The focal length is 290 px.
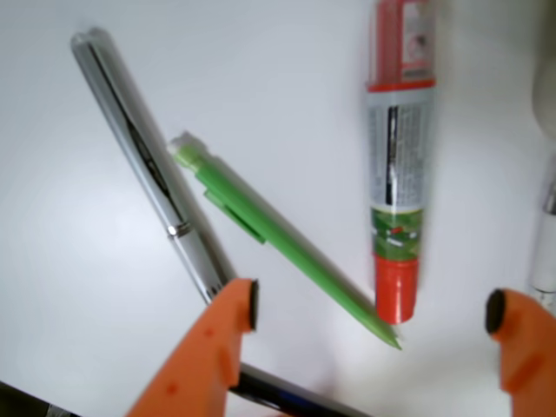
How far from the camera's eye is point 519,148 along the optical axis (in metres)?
0.120

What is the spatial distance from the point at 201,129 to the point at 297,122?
39 millimetres

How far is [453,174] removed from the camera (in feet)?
0.409

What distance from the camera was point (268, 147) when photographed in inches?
4.78

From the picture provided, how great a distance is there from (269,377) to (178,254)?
9.2 cm

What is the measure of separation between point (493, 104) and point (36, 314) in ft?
0.761

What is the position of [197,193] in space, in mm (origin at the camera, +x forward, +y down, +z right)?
(129, -9, -39)

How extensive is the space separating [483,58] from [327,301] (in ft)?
0.396

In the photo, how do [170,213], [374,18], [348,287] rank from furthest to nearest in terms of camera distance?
[348,287]
[170,213]
[374,18]

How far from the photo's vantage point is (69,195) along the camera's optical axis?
127 millimetres

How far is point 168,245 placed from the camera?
135mm

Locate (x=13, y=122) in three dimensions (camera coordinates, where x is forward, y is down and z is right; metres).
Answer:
(0.117, -0.036, -0.110)

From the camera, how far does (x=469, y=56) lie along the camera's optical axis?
109mm

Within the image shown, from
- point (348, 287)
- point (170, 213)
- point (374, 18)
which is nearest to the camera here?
point (374, 18)

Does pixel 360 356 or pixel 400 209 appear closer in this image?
pixel 400 209

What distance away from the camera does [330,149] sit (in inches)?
4.77

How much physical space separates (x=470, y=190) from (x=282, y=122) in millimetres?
85

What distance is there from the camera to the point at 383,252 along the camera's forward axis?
0.395 ft

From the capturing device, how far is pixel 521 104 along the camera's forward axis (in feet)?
0.375

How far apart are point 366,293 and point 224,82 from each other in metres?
0.114

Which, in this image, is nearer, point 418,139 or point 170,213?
point 418,139

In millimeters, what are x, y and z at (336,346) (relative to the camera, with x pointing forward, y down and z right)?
(159, 71, 26)

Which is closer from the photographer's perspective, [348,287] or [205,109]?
[205,109]
